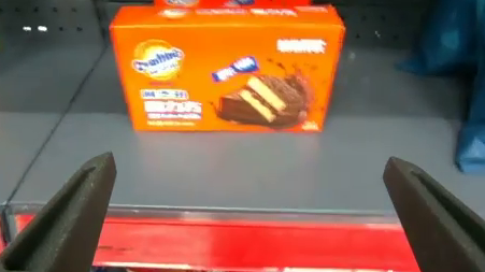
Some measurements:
Input: the orange box at <227, 69> broader than 8.1 cm
Output: yes
Input: depth of the orange box at <227, 69>
I need it in centimeters.
Output: 29.1
Input: Determine the length of the orange box at <227, 69>. I need it in centimeters.
Output: 17.9
